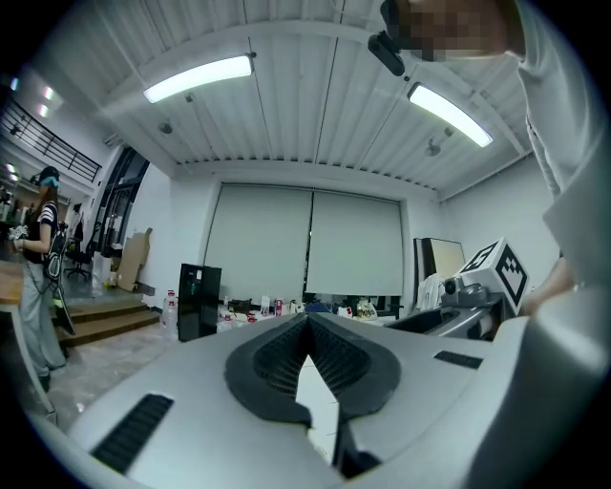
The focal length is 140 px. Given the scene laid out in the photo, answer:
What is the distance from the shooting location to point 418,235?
7.703 feet

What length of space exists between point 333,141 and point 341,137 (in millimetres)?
136

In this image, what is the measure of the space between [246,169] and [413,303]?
381.9 cm

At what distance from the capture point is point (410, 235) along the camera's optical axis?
2341 millimetres

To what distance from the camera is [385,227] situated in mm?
2561

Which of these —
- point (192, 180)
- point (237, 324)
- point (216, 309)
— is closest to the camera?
point (237, 324)

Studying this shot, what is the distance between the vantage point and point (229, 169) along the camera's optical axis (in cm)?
229.4

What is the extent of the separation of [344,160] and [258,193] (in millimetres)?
1649

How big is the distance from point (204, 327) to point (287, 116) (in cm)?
288.6

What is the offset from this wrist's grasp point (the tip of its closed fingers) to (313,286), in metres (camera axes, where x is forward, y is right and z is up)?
(2.214, 0.102, -0.642)

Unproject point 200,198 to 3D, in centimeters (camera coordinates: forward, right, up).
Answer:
(225.7, -196.0, 85.0)

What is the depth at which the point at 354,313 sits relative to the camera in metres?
2.340

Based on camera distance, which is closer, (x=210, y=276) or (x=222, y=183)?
(x=210, y=276)

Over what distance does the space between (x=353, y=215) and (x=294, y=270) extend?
4.795ft

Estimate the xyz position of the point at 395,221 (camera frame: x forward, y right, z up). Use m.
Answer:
(2.604, 1.772, 0.459)

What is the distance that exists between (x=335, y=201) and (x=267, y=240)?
1424 mm

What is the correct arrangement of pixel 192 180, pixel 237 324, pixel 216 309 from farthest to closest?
pixel 192 180
pixel 216 309
pixel 237 324

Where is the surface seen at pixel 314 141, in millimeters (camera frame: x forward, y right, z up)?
(1882, 113, 1521)

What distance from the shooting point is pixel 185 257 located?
81.45 inches

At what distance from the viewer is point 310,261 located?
7.817ft

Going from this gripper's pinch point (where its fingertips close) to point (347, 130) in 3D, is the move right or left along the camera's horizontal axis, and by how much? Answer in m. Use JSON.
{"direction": "right", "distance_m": 0.527}

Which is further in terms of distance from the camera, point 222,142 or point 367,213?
point 367,213

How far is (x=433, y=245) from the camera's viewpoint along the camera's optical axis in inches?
78.98

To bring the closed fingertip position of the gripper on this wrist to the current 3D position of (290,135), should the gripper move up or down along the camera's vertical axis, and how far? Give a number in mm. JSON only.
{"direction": "up", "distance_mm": 1620}

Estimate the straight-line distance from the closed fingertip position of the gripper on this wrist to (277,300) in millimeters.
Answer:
2219

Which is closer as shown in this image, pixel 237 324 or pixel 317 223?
pixel 237 324

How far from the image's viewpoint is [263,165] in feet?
7.640
